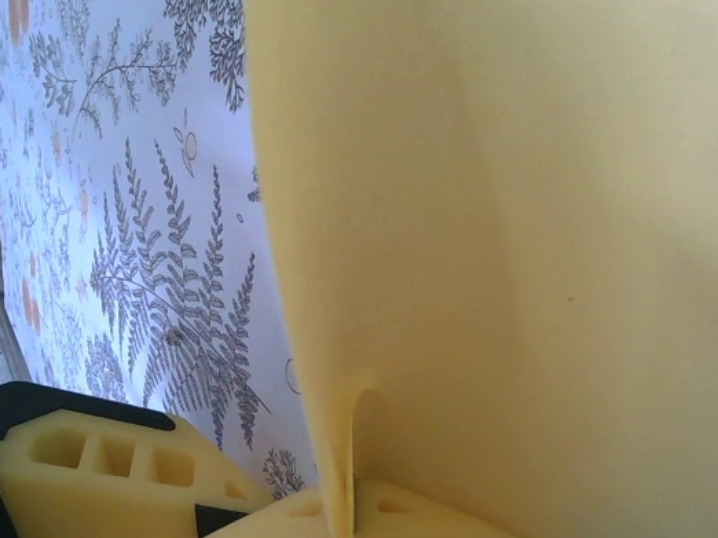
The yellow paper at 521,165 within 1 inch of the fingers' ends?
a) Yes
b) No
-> b
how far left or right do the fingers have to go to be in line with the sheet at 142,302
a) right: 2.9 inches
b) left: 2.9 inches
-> b
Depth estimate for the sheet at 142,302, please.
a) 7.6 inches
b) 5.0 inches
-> a
